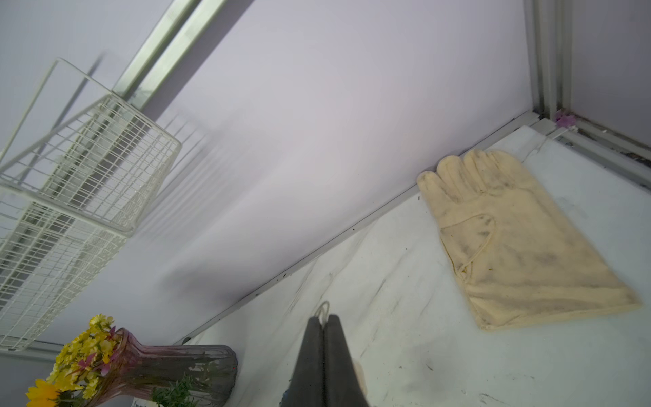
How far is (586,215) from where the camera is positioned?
10.31 inches

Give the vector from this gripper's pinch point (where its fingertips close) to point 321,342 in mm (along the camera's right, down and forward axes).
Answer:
(-1, -4, -15)

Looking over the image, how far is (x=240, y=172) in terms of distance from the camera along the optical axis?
0.375 m

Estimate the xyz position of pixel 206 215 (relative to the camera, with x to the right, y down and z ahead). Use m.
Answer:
(-0.212, 0.027, 0.421)

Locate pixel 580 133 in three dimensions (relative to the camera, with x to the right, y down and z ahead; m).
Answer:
(0.376, -0.088, 0.330)

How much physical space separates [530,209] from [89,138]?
1.825 feet

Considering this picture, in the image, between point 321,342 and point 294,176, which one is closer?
point 321,342

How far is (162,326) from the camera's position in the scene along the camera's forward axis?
0.625 meters

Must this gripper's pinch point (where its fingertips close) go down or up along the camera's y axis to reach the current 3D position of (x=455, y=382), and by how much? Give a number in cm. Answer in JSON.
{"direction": "down", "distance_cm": 14.3}

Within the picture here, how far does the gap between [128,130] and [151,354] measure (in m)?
0.337

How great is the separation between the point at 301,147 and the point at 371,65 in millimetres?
148

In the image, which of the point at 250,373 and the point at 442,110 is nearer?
the point at 442,110

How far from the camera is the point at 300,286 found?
479 mm

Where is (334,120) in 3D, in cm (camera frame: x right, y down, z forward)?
(2.0, -11.1, 34.7)

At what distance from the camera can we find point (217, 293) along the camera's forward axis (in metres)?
0.572

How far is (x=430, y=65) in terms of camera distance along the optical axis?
321 mm

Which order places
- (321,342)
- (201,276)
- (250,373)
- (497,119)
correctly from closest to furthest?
(321,342)
(497,119)
(250,373)
(201,276)

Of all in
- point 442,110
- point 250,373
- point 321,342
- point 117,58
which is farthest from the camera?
point 250,373

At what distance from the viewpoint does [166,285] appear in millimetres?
525

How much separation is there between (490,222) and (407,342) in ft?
0.621

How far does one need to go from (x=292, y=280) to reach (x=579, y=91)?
0.564 m

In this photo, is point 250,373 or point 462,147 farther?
point 250,373

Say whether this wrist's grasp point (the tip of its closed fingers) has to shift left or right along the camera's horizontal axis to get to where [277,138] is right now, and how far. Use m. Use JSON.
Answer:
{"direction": "left", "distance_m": 0.068}

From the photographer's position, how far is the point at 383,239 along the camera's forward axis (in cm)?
41.4

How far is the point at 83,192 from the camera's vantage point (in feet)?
1.078

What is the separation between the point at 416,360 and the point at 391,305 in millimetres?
71

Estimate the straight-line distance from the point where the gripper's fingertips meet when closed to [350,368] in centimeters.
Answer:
2.8
